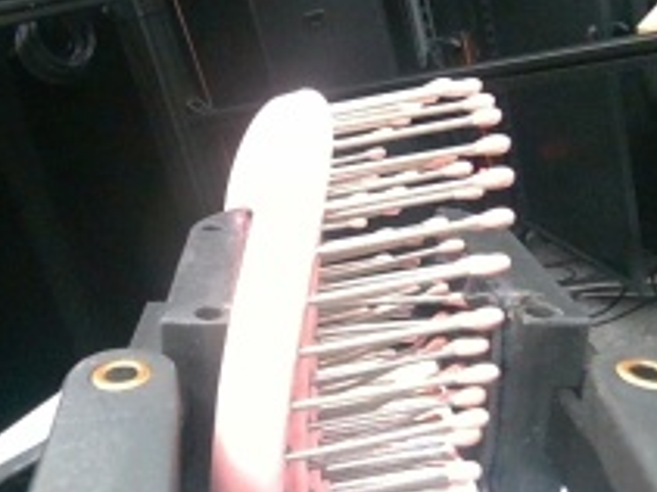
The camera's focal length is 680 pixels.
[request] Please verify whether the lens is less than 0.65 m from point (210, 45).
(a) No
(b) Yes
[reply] (a)
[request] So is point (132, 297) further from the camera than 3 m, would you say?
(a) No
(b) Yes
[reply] (a)
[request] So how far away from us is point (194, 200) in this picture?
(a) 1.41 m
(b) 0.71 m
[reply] (a)
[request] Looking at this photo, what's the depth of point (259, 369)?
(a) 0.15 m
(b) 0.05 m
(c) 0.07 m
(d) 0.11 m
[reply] (c)
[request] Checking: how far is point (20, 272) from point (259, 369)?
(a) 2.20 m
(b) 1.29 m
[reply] (b)
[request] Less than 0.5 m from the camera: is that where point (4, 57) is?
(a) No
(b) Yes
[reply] (a)
